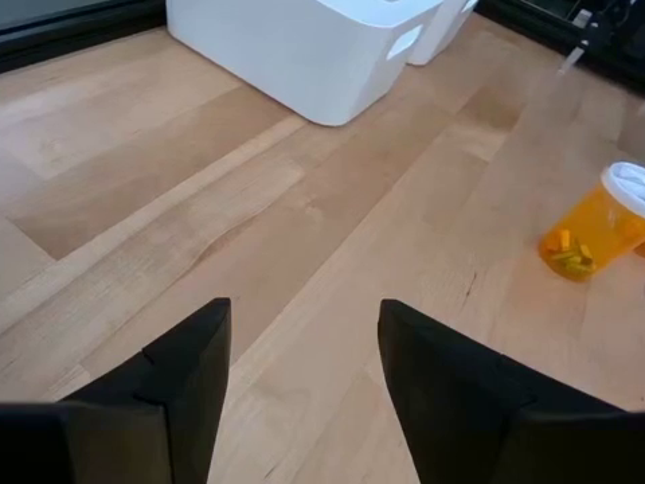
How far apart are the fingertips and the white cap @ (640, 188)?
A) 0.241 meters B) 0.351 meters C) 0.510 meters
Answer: A)
